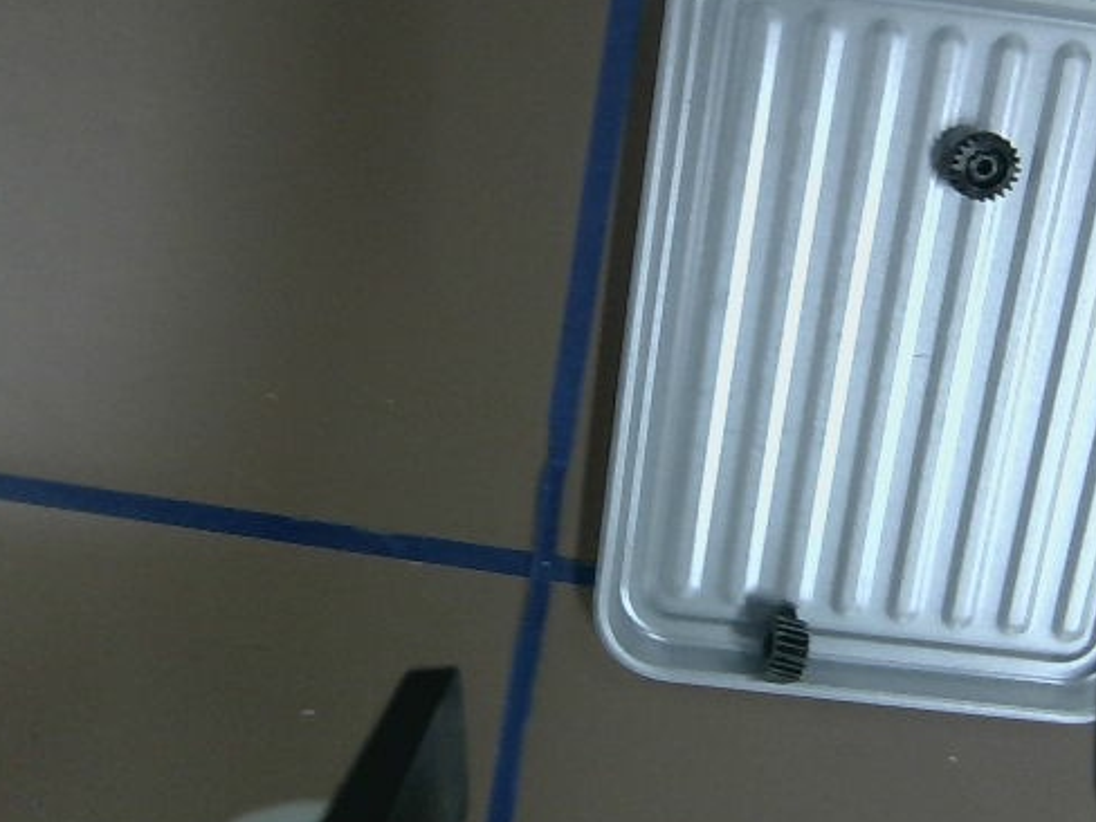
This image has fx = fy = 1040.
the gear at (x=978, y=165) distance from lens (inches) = 13.3
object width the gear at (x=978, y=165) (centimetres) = 2.6
